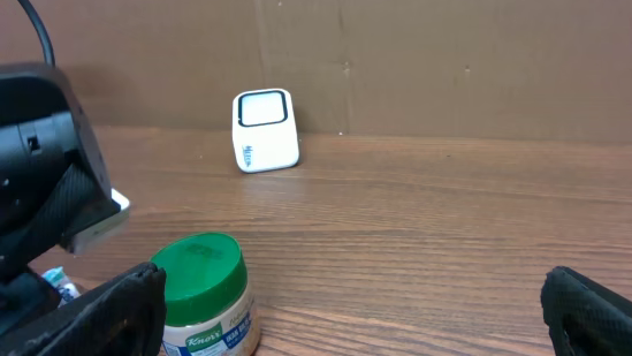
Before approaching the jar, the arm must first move 0.10 metres left and 0.14 metres down.
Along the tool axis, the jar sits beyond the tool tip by 0.10 metres.
